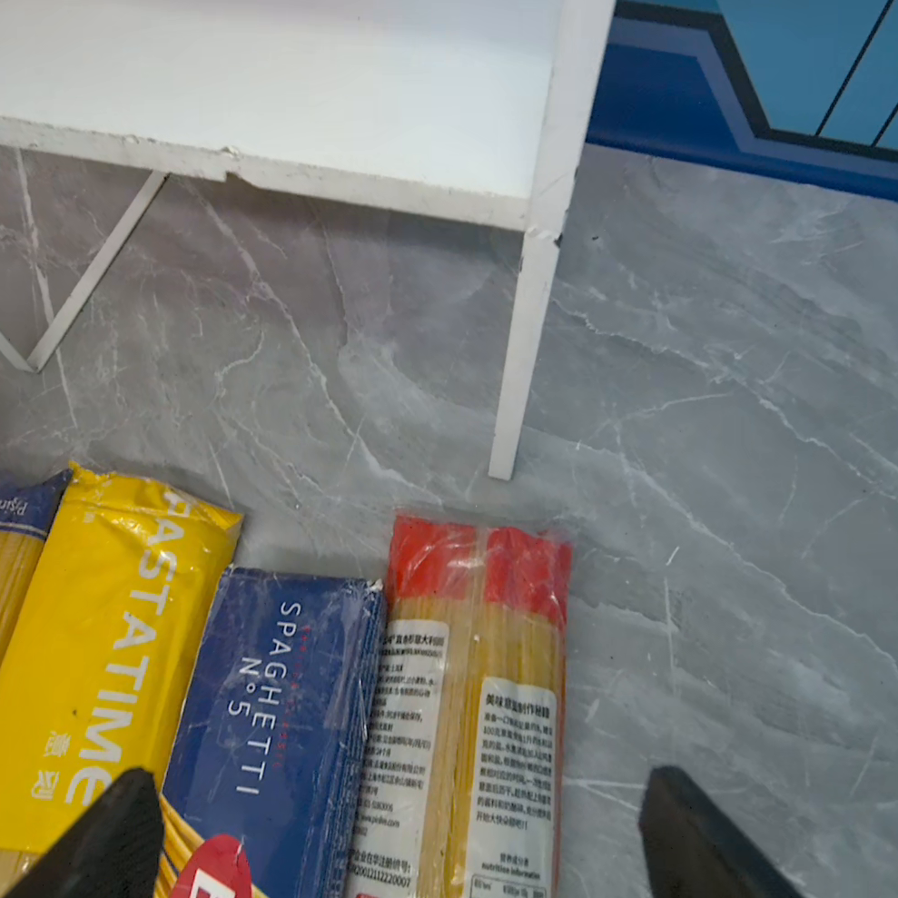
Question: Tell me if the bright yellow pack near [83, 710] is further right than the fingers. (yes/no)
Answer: No.

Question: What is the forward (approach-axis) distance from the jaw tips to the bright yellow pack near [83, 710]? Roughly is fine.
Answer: ~11 cm.

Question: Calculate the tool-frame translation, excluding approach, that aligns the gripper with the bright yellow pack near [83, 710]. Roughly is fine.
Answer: 13 cm to the left, then 11 cm down.

